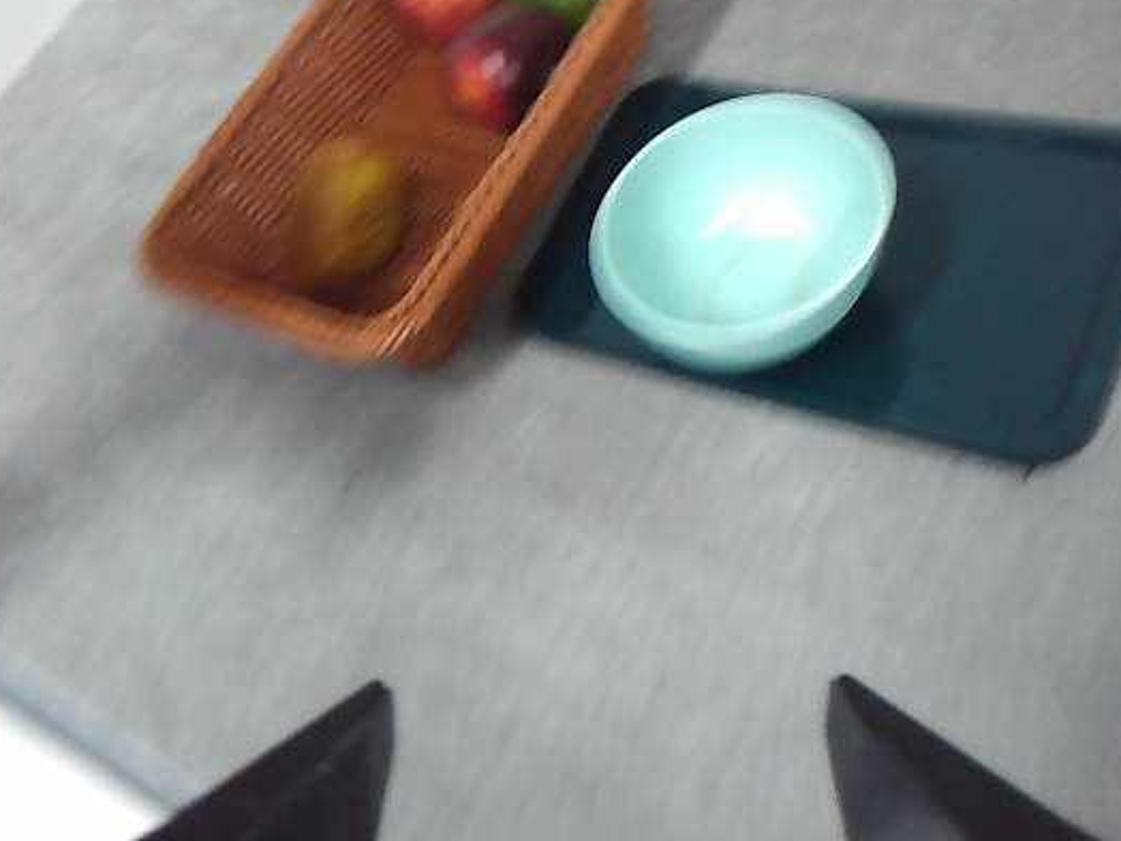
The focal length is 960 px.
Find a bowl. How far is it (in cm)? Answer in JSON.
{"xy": [743, 225], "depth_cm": 44.6}
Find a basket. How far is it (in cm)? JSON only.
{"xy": [347, 73], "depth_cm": 55.6}
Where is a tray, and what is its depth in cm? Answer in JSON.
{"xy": [980, 343], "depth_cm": 39.6}
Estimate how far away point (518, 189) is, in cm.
46.4
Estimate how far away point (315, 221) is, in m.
0.48
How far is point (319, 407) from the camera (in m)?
0.50
